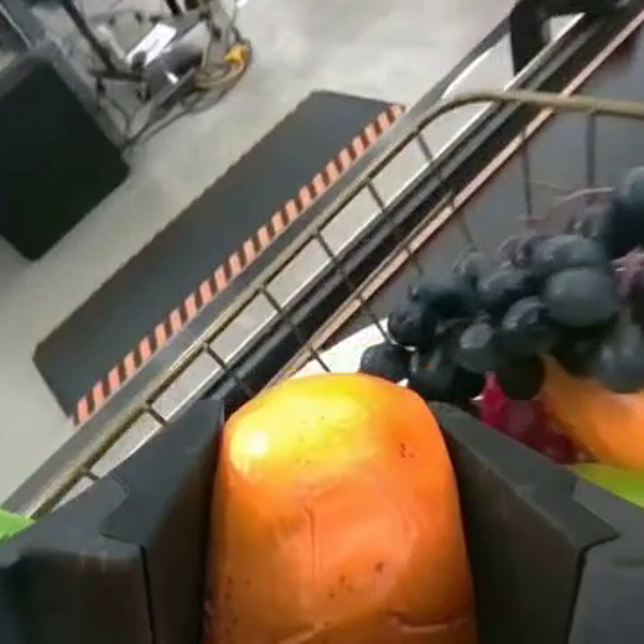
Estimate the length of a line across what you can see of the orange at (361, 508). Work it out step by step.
True span ≈ 3.6 cm
Edge pixels: (210, 508), (460, 508)
Span in the image = 460 − 210 = 250 px
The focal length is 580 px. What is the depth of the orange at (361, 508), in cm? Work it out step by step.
Depth = focal length × true span ÷ span in the image = 580 × 3.6 ÷ 250 = 8.4 cm
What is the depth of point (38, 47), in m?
2.320
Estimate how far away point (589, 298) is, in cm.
16.9
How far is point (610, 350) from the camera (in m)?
0.167
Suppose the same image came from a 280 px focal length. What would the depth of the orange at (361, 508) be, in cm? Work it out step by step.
Depth = focal length × true span ÷ span in the image = 280 × 3.6 ÷ 250 = 4.0 cm
